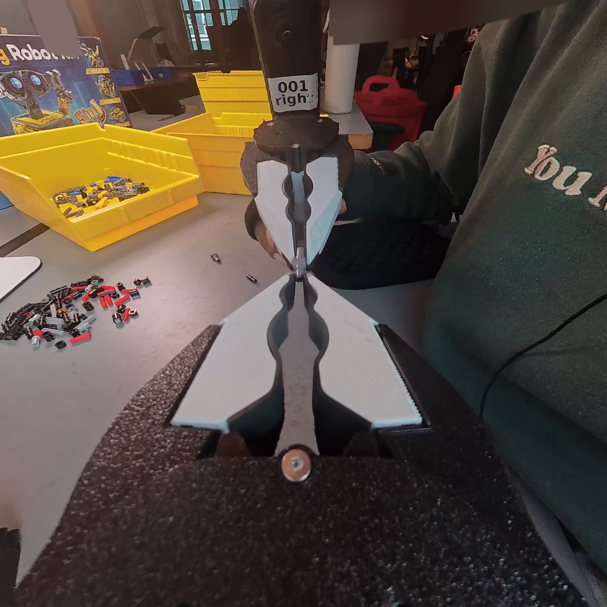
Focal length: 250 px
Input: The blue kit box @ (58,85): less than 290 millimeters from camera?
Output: Nope.
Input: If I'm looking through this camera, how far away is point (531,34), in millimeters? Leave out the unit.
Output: 202
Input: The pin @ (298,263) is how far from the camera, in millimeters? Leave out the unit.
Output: 156
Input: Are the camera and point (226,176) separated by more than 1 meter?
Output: Nope.
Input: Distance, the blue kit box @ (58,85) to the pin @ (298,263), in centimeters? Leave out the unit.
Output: 65.7
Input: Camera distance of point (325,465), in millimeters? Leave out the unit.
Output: 52
